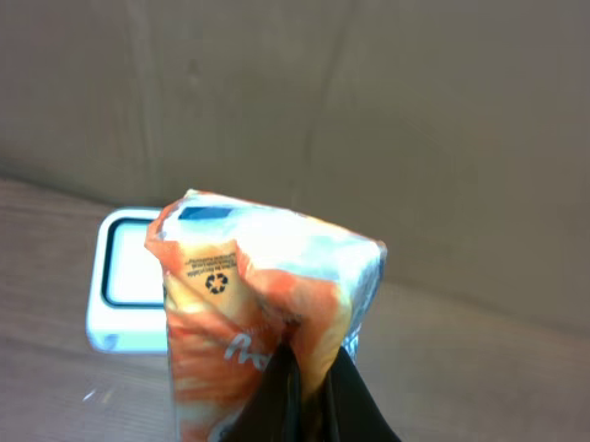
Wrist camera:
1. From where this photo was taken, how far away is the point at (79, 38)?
Roughly 30.8 cm
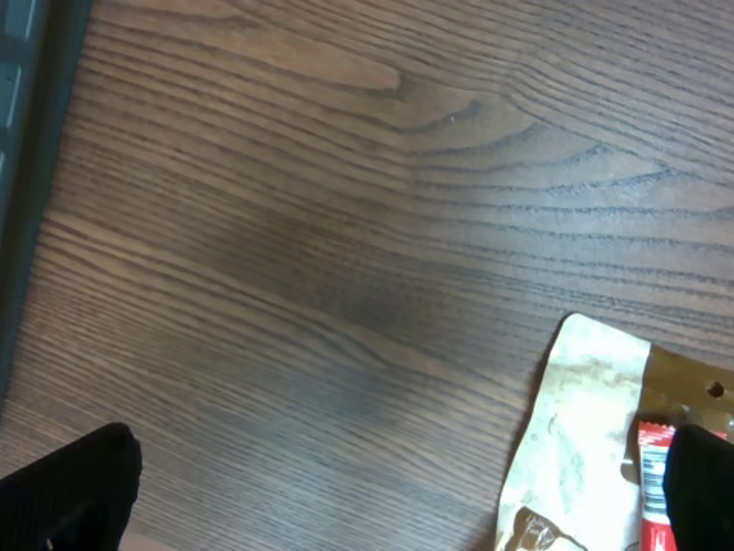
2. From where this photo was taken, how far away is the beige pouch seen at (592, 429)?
Roughly 24.0 cm
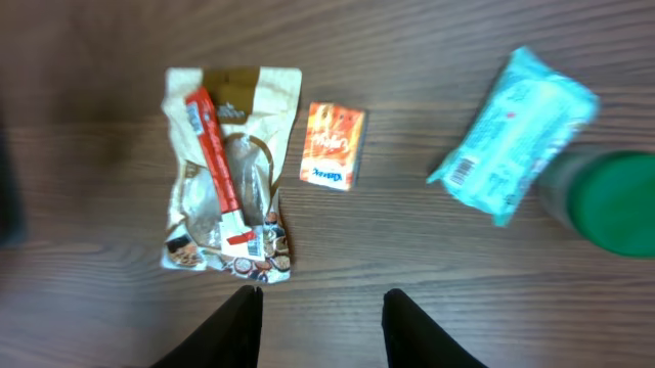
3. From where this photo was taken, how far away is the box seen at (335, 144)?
Roughly 30.8 cm
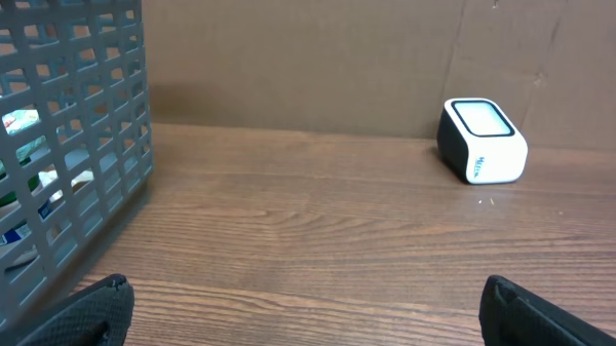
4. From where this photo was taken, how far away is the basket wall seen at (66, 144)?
Roughly 24.8 cm
